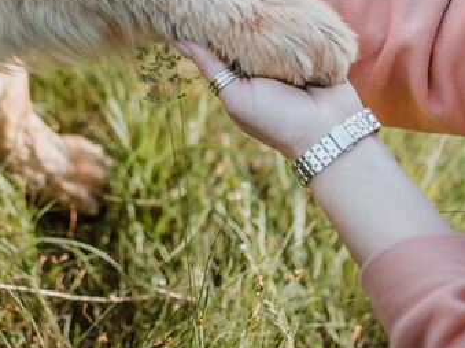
From where this photo was taken, how far away is the wristwatch seen at x=334, y=144? Answer: 0.890 m
Checking: how far is pixel x=229, y=62 from my camera right now? Answer: 0.940 m
Where along the depth axis is pixel x=451, y=54, counting from the camera? Answer: 1.000 m
What's the depth to pixel x=446, y=118? Answer: 1.015 m
Depth to pixel x=121, y=50, please. Answer: 1.010 m
Say how far the wristwatch seen at x=334, y=144 is from pixel x=446, y=118. Answer: 0.150 m
